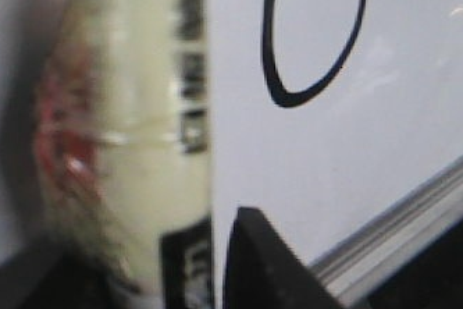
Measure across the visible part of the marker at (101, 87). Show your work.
True span ≈ 2.4 cm
Endpoints: (39, 89), (206, 86)
Apparent span = √((206 − 39)² + (89 − 86)²) = 167 px
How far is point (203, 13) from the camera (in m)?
0.091
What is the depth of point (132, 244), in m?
0.091
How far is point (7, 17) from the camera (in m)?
0.109
